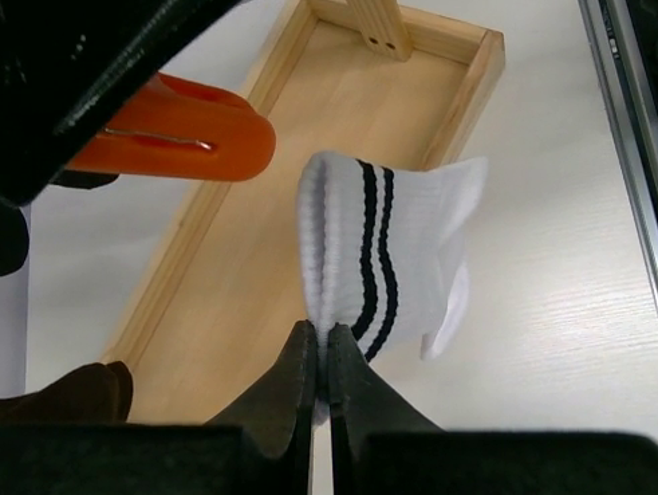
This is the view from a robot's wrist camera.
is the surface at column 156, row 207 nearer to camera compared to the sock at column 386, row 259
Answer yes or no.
no
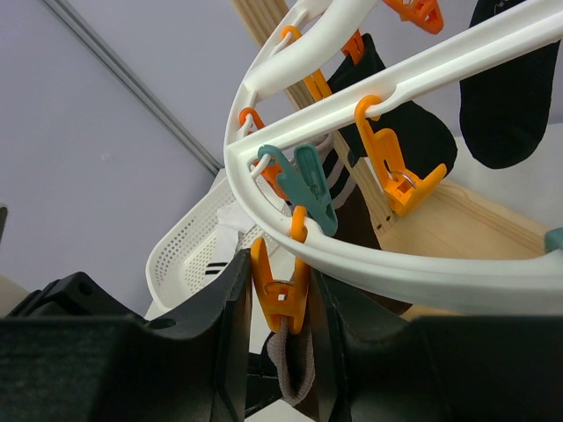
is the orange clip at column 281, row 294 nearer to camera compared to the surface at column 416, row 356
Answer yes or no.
no
